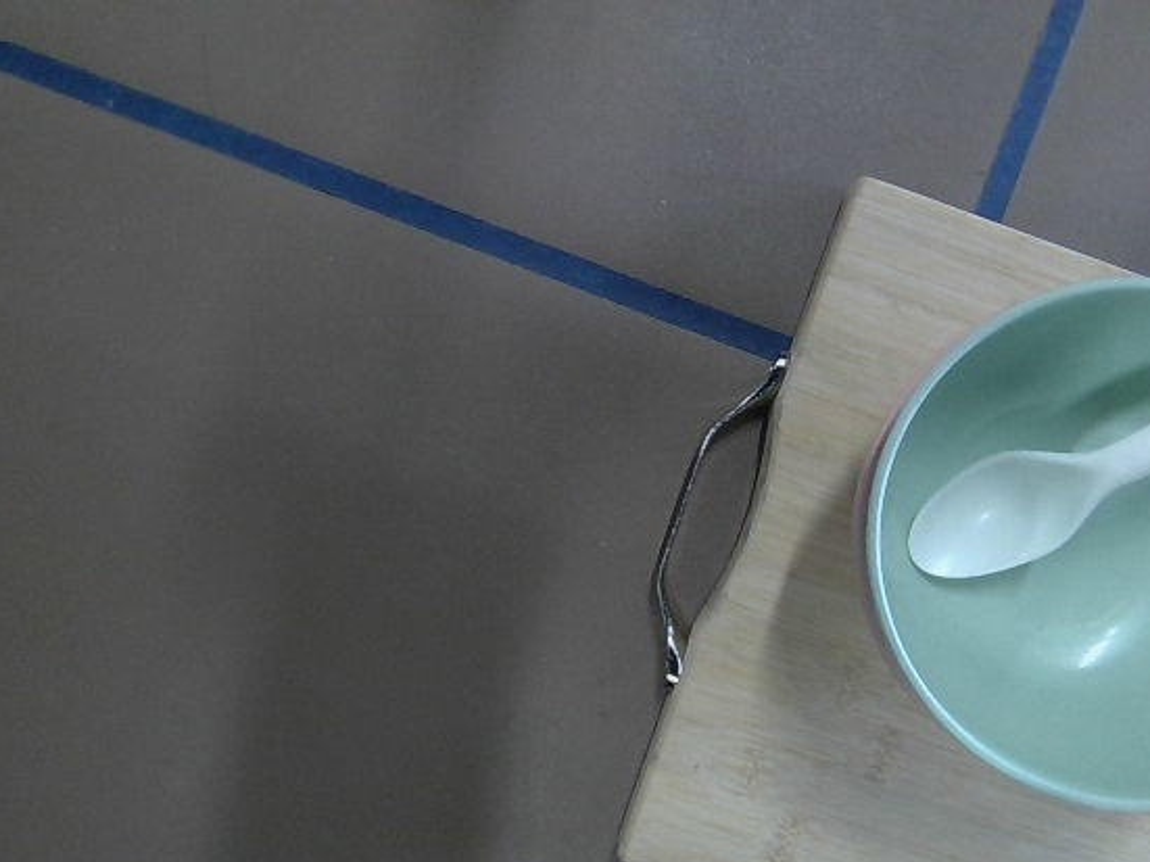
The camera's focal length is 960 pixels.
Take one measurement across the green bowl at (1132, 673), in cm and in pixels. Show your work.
Physical size ≈ 13.2 cm
Opposite edges: (1087, 284), (1087, 804)
Apparent size = 804 - 284 = 520 px
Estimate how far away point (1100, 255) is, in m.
0.326
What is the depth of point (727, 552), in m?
0.325
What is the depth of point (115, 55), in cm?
31.7
